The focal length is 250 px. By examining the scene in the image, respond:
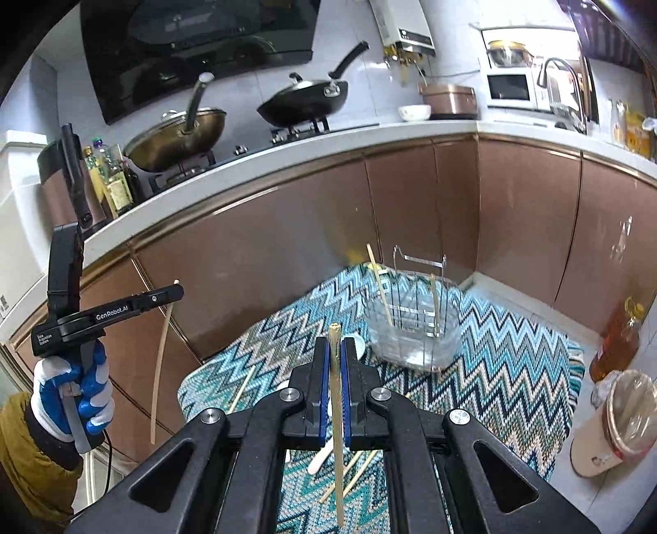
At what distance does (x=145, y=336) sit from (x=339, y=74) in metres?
0.837

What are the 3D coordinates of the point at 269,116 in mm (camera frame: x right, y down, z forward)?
(-213, -535, 687)

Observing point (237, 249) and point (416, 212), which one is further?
point (416, 212)

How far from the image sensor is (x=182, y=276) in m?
0.455

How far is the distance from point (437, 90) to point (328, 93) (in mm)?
855

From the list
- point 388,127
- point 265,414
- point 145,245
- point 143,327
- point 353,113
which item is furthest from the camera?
point 353,113

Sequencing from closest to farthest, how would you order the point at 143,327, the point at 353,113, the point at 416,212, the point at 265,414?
the point at 265,414 → the point at 143,327 → the point at 416,212 → the point at 353,113

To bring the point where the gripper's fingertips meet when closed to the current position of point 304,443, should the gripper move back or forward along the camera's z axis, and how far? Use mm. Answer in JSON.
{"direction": "back", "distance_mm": 69}

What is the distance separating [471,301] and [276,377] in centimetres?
41.2

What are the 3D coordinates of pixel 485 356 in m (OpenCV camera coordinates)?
(0.254, 0.129, 0.357)

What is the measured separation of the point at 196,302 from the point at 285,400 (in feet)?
1.674

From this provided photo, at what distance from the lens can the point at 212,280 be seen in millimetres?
496

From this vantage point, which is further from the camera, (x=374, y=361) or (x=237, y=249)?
(x=237, y=249)

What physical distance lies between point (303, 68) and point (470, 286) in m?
1.353

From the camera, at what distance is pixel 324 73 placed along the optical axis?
3.006ft

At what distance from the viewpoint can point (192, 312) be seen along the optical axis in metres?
0.495

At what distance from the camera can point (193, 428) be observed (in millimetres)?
50

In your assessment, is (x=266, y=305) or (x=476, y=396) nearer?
(x=476, y=396)

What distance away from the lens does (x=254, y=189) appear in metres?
0.470

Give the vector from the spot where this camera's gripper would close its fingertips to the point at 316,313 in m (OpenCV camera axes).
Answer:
(-0.040, 0.037, 0.420)

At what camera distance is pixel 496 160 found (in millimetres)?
769

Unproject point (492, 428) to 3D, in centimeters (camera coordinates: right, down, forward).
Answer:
(21.6, 20.3, 25.3)

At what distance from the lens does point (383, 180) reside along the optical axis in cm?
63.3

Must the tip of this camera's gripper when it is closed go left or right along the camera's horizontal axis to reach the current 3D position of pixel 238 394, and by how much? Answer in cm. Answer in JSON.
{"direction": "left", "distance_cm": 17.0}

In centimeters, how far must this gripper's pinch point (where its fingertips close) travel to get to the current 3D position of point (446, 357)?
28.3

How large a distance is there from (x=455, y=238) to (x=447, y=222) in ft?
0.348

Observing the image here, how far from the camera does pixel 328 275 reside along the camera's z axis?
66.0 centimetres
